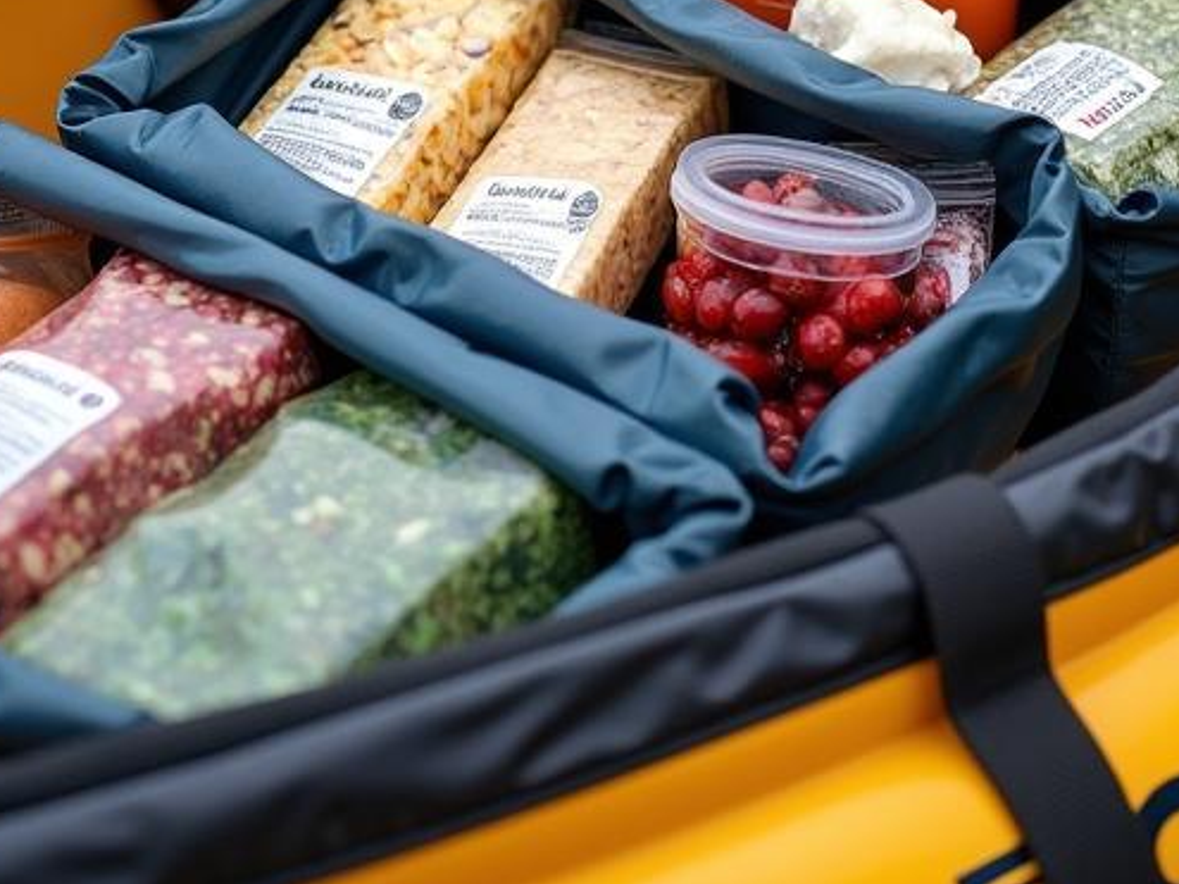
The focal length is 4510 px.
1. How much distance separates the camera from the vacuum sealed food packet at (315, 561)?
Around 4.7 feet.
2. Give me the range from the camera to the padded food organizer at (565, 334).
Around 4.9 feet.
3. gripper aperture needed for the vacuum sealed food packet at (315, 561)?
Around 0.3 feet.
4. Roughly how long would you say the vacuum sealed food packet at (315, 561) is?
Around 0.6 feet.
